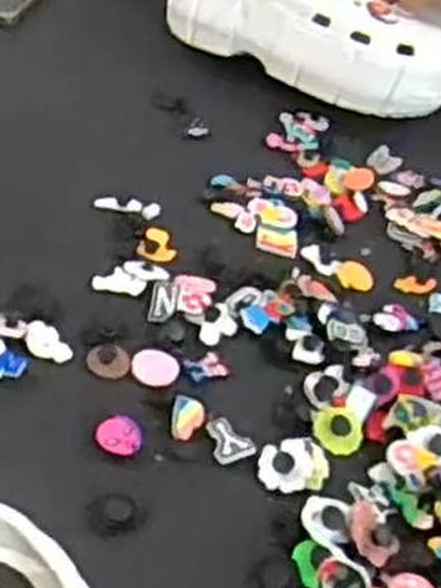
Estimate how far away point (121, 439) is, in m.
0.492
